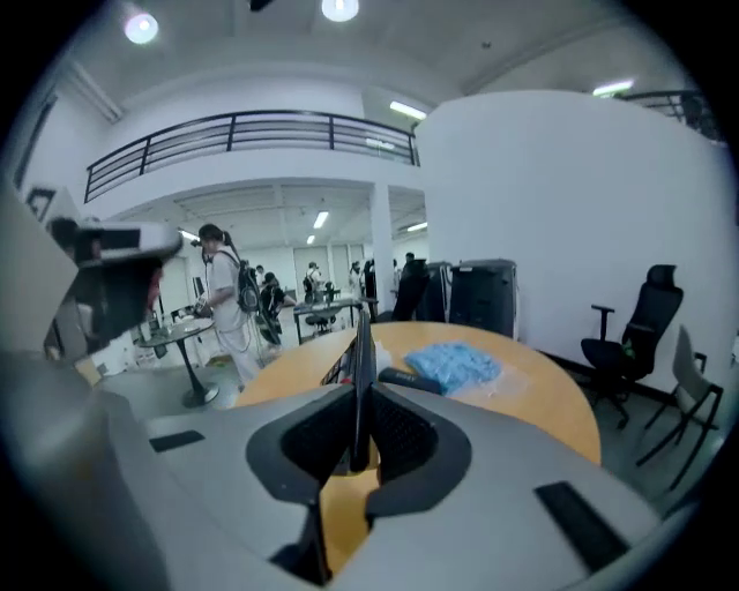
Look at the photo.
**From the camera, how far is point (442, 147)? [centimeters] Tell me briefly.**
Along the camera's viewing axis, point (442, 147) is 209.0 centimeters out.

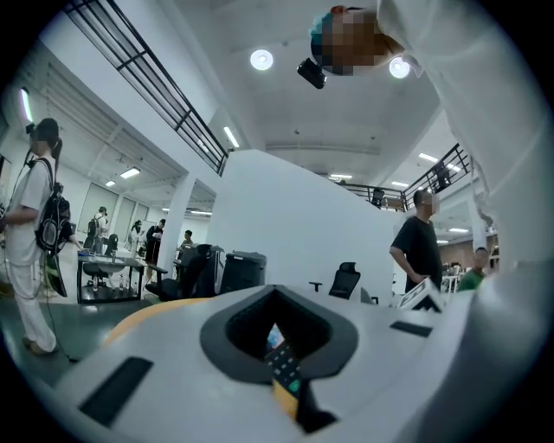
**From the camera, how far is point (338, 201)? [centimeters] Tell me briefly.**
Along the camera's viewing axis, point (338, 201) is 244.5 centimeters out.

